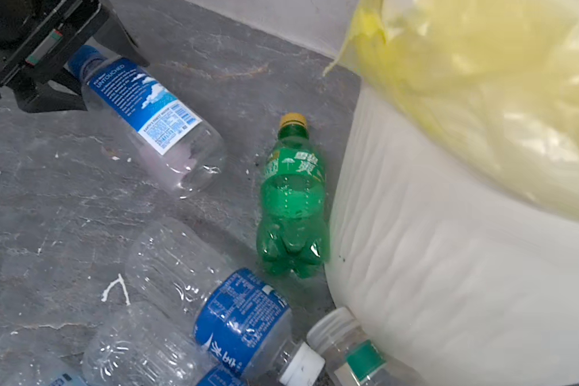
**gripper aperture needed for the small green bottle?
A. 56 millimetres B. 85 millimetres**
A. 56 millimetres

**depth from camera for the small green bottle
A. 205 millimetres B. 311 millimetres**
B. 311 millimetres

